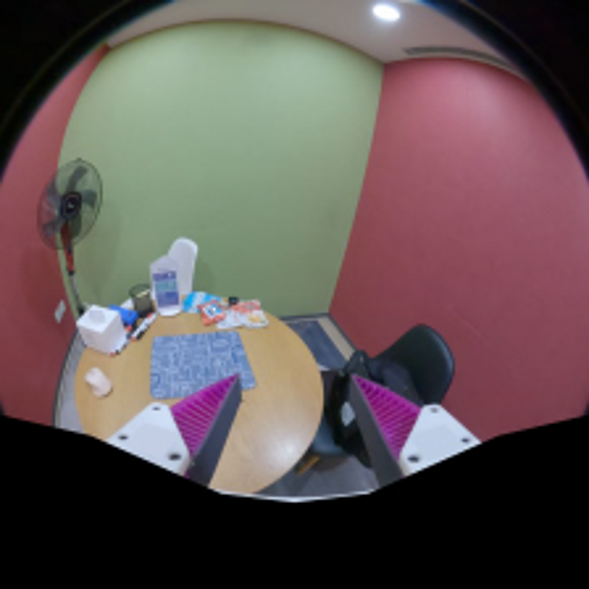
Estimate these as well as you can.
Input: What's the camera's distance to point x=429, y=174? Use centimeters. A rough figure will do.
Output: 112 cm
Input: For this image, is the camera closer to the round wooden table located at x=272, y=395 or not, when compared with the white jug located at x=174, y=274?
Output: Yes
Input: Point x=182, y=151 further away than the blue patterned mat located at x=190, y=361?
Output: Yes
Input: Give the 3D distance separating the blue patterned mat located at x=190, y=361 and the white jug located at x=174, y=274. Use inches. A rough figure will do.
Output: 12 in
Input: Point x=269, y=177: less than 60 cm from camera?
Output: No
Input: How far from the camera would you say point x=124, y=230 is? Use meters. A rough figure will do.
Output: 1.16 m
